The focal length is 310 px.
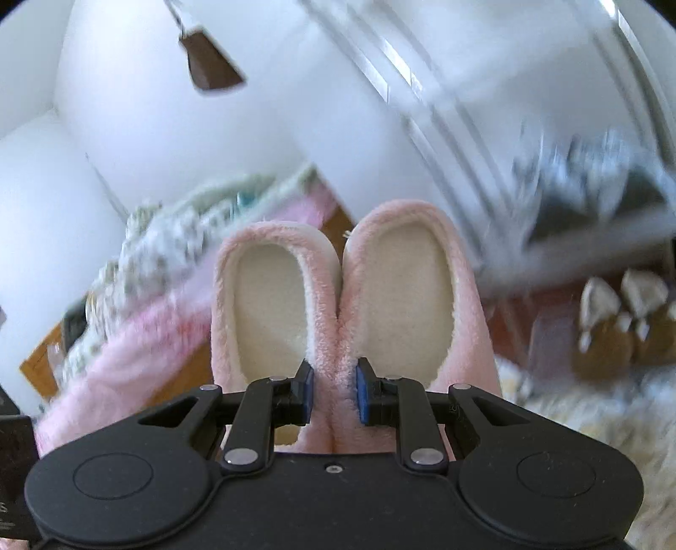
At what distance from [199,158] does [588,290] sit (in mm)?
1626

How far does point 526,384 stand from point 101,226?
9.148 ft

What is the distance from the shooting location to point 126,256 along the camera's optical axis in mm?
548

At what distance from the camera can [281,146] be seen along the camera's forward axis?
1.13 metres

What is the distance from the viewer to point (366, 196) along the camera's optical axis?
0.69 metres

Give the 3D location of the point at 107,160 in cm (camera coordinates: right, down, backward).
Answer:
(-177.6, -102.8, -179.5)

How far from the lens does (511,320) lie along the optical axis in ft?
2.09

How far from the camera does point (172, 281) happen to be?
0.55 m

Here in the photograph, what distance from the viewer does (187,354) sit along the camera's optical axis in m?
0.51

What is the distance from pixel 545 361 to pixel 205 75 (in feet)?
3.26

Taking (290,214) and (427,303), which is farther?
(290,214)

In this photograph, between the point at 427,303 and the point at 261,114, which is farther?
the point at 261,114

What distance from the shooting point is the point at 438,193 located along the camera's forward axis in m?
0.61

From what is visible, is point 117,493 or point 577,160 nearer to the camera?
point 117,493

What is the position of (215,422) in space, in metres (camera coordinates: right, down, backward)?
(-0.034, 0.035, -0.077)

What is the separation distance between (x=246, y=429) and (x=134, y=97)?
2.03m

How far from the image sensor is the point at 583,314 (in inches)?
15.40
